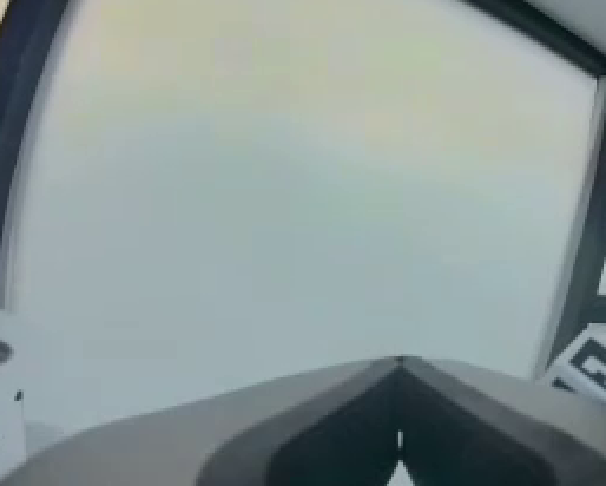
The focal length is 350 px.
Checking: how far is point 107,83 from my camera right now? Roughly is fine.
approx. 0.74 m

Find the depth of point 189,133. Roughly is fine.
approx. 0.78 m

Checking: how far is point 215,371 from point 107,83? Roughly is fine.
approx. 0.71 m

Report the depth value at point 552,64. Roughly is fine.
approx. 0.84 m

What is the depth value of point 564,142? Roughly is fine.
approx. 0.89 m

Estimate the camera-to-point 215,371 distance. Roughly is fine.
approx. 0.89 m

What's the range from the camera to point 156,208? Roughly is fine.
approx. 0.80 m

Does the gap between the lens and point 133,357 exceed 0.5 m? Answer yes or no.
yes

